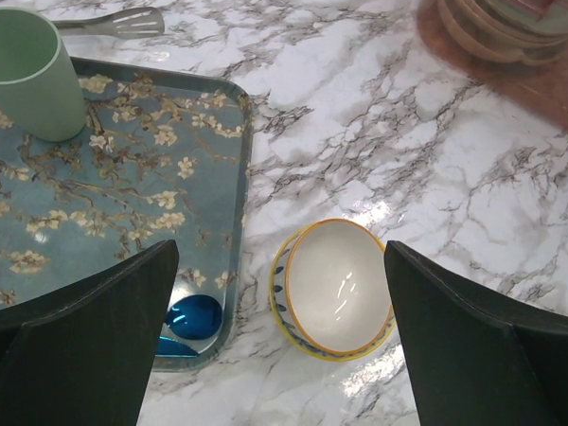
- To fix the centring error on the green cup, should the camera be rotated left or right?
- left
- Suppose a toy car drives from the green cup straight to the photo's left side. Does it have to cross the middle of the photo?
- no
